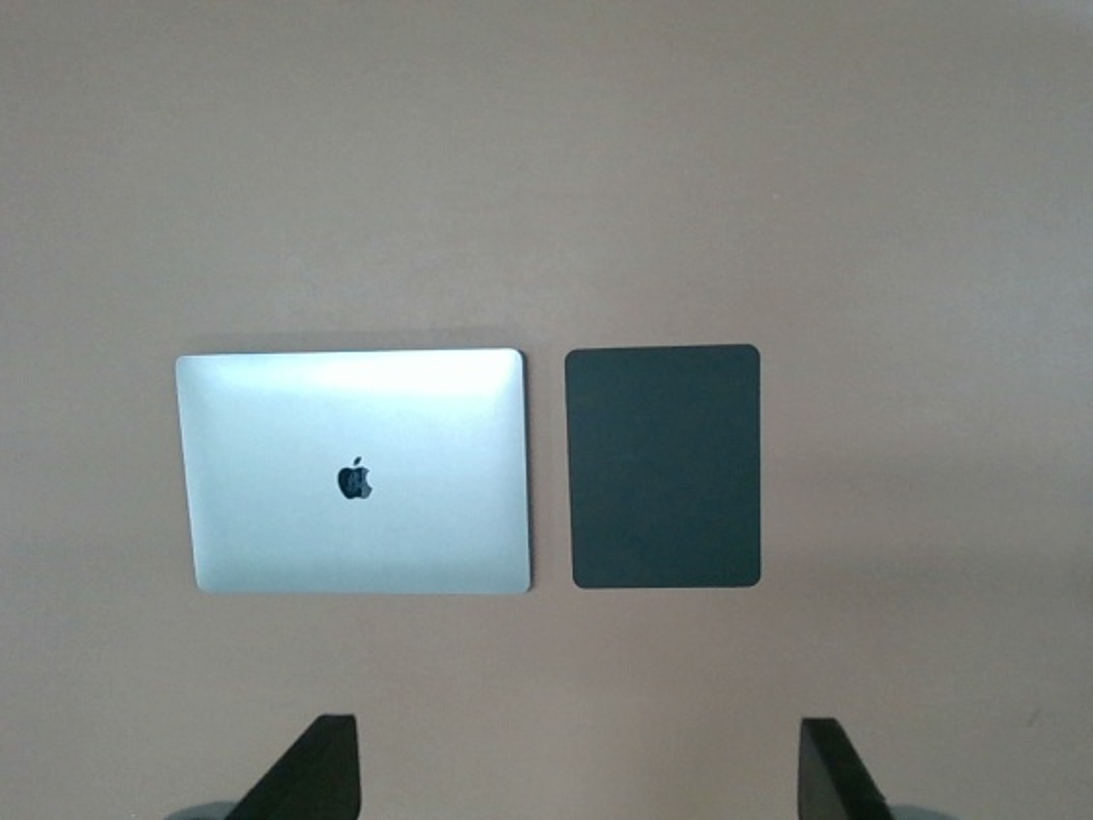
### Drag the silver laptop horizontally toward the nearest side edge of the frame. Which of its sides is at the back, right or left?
right

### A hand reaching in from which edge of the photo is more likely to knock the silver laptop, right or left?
left

